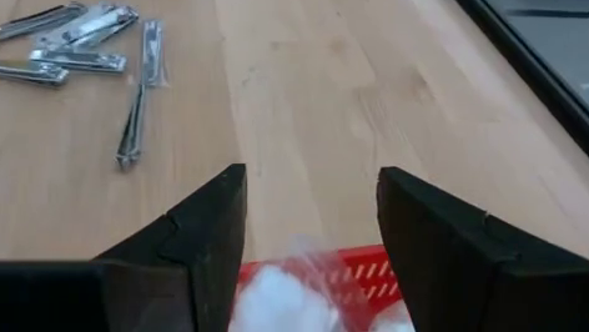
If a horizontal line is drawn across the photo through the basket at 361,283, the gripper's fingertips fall above it.
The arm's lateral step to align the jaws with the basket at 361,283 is 4 cm right.
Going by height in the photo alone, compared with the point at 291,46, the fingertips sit lower.
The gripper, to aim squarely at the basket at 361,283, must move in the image down.
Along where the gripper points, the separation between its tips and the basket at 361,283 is 7 cm.
